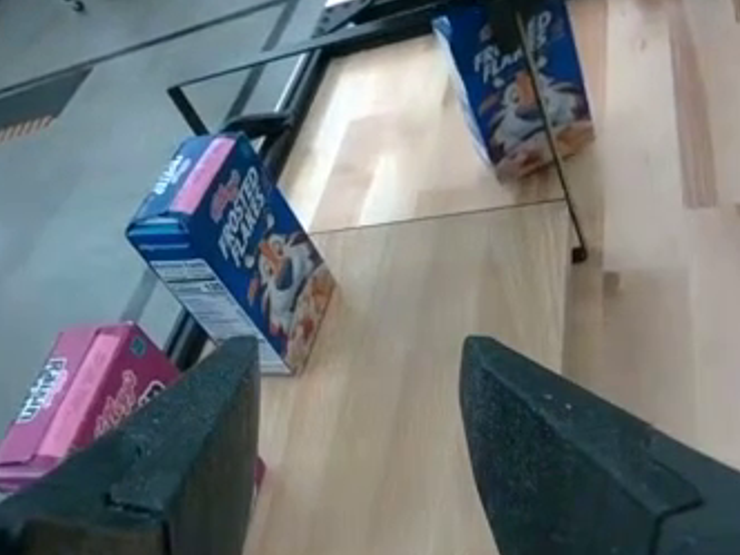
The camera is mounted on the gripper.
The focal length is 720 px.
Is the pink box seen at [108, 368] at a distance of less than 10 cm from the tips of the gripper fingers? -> no
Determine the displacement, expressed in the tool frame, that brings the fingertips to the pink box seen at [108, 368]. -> 8.6 cm left, then 9.1 cm down, then 15.6 cm forward
